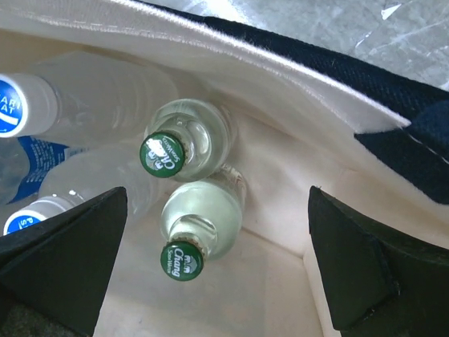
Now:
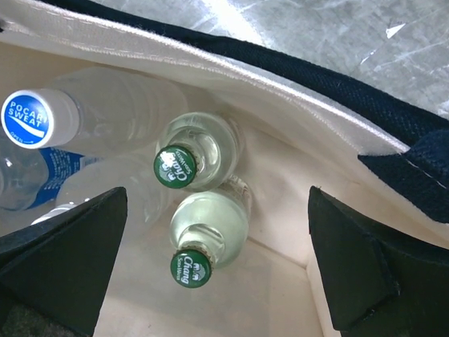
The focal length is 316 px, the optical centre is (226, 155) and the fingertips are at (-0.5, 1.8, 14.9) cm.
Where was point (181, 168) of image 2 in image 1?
[168, 156]
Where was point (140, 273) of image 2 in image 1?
[130, 266]
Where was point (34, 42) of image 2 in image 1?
out of view
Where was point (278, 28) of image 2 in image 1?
[270, 11]
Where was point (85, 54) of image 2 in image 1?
[55, 30]
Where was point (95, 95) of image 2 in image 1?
[76, 81]
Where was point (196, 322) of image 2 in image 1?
[189, 315]
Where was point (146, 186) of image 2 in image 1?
[133, 177]
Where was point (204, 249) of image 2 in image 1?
[195, 241]
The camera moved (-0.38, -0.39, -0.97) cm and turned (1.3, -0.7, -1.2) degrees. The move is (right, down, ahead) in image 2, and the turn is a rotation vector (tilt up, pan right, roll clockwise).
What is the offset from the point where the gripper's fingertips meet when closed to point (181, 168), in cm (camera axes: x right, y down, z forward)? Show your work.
Match in image 1: (168, 156)
Lens distortion: small
Without the rotation = (168, 156) rotated by (-1.3, 0.7, 1.2) degrees = (172, 162)
Parallax in x = 172 - 181 = -9 px, too small to triangulate
Depth ≈ 19.0 cm
Right of the camera = (x - centre x) × depth / focal length = (181 - 226) × 19.0 / 316 = -2.7 cm
Down from the camera = (y - centre y) × depth / focal length = (168 - 155) × 19.0 / 316 = 0.8 cm
From the fingertips = (right, down, depth) - fingertips = (-2.7, 0.8, 19.0) - (-0.5, 1.8, 14.9) = (-2.2, -1.0, 4.1) cm
Between the fingers? no
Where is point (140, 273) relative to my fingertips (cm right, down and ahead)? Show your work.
Match in image 1: (130, 266)
Lens distortion: small
Without the rotation = (130, 266) rotated by (-1.3, 0.7, 1.2) degrees = (131, 272)
Parallax in x = 131 - 140 = -9 px, too small to triangulate
Depth ≈ 25.8 cm
Right of the camera = (x - centre x) × depth / focal length = (140 - 226) × 25.8 / 316 = -7.0 cm
Down from the camera = (y - centre y) × depth / focal length = (273 - 155) × 25.8 / 316 = 9.6 cm
From the fingertips = (right, down, depth) - fingertips = (-7.0, 9.6, 25.8) - (-0.5, 1.8, 14.9) = (-6.5, 7.8, 10.9) cm
Between the fingers? no
